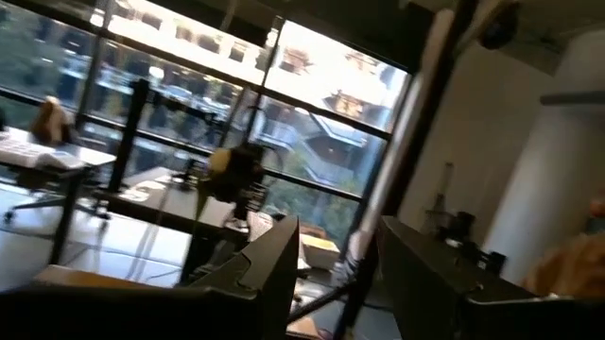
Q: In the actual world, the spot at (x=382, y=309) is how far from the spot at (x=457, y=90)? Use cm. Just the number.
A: 243.8
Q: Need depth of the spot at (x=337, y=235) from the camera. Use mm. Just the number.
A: 3824
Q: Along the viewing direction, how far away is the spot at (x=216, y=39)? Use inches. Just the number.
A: 120.2
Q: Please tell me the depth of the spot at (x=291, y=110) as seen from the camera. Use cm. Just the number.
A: 341.7
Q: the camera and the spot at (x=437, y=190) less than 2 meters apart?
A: nope
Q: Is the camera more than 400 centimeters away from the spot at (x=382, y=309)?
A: nope
